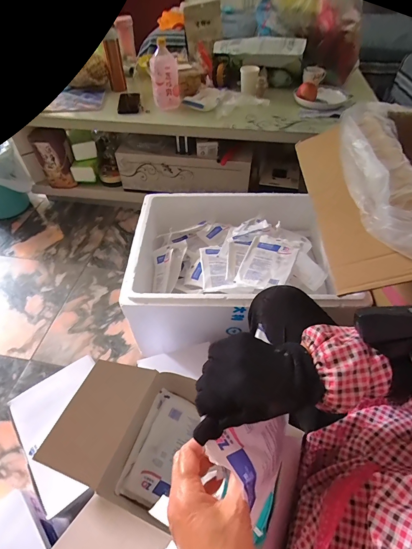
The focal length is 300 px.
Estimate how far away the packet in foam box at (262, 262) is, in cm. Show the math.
Endpoints: (277, 238), (257, 289)
Actual size ≈ 14.8 cm
Size in pixels = sqrt((277 - 257)^2 + (289 - 238)^2) = 55 px
Distance = focal length * actual size / size in pixels = 300 * 14.8 / 55 = 80.7 cm
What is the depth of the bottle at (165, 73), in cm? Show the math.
Endpoints: (161, 37), (167, 110)
Actual size ≈ 26.5 cm
Size in pixels = sqrt((167 - 161)^2 + (110 - 37)^2) = 73 px
Distance = focal length * actual size / size in pixels = 300 * 26.5 / 73 = 108.9 cm
